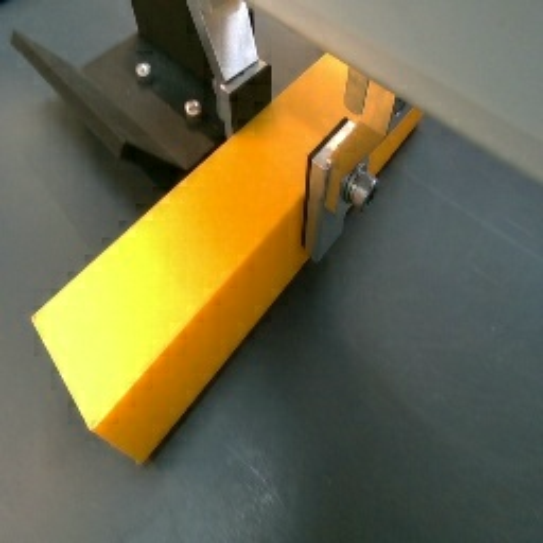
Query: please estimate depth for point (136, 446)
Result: Point (136, 446) sits about 4.2 in away.
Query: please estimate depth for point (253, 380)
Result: Point (253, 380) sits about 5.3 in away.
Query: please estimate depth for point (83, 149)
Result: Point (83, 149) sits about 8.0 in away.
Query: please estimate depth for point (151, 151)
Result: Point (151, 151) sits about 6.3 in away.
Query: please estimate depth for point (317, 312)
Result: Point (317, 312) sits about 5.8 in away.
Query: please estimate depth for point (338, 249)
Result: Point (338, 249) sits about 6.3 in away.
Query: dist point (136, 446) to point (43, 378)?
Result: Approximately 2.5 in.
